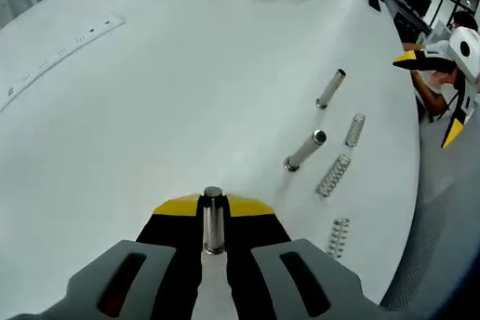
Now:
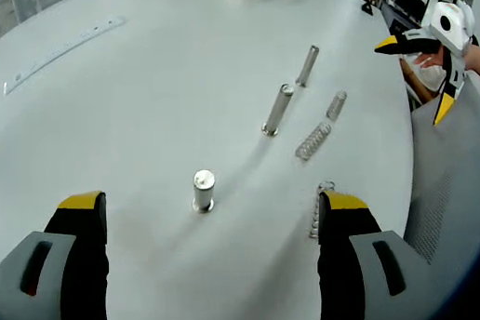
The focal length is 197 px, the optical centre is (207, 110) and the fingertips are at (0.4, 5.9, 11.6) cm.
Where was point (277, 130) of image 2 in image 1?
[300, 166]
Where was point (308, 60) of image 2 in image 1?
[332, 83]
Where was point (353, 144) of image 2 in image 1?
[369, 173]
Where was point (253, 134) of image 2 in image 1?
[274, 164]
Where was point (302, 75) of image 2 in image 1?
[324, 97]
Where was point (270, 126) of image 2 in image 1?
[293, 163]
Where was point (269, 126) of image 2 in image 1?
[292, 163]
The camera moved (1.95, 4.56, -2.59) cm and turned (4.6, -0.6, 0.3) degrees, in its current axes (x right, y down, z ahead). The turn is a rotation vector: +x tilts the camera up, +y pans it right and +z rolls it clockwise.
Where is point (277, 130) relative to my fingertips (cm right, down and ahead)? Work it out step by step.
Match in image 1: (300, 166)
Lens distortion: too large to triangulate
Depth ≈ 19.5 cm
Right of the camera ≈ 7.3 cm
Down from the camera ≈ 2.1 cm
Offset = (right, down, depth) − fingertips = (7.3, 2.1, 19.5) − (0.4, 5.9, 11.6) = (6.9, -3.8, 7.9) cm
Is that point where the fingertips would close? no
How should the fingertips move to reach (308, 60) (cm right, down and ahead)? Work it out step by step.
Match in image 1: (332, 83)
Lens distortion: too large to triangulate
Depth ≈ 21.4 cm
Right of the camera ≈ 12.3 cm
Down from the camera ≈ -6.2 cm
Offset = (right, down, depth) − fingertips = (12.3, -6.2, 21.4) − (0.4, 5.9, 11.6) = (11.9, -12.1, 9.8) cm
Is that point where the fingertips would close? no
